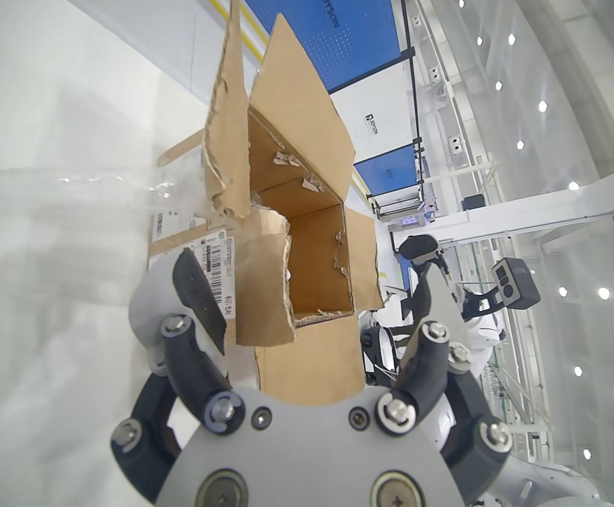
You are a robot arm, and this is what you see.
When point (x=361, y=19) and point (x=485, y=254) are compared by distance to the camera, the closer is point (x=361, y=19).
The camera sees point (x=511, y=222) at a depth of 17.5 feet.
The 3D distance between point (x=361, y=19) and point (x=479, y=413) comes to 8.1 feet.
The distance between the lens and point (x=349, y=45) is 6.2 feet.
